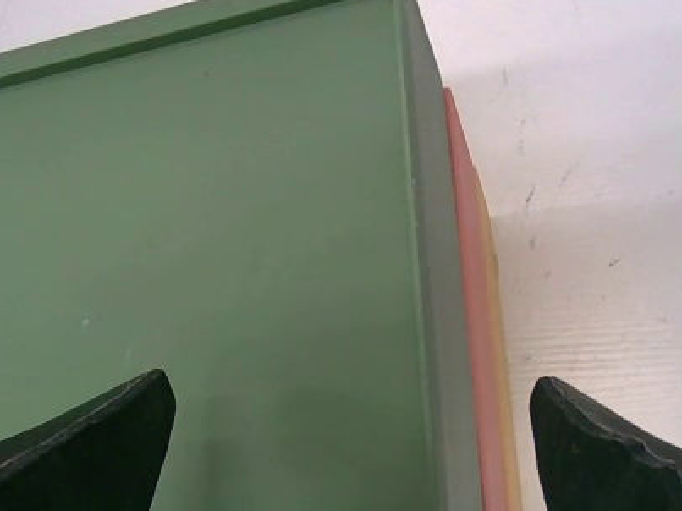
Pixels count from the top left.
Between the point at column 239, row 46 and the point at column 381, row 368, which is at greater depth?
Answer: The point at column 239, row 46
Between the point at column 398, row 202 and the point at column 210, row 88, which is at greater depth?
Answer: The point at column 210, row 88
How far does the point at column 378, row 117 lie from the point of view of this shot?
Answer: 0.172 m
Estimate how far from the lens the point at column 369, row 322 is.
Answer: 0.157 m
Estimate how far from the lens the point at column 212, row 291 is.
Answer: 0.175 m
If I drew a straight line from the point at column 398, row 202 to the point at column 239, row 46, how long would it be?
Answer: 0.070 m
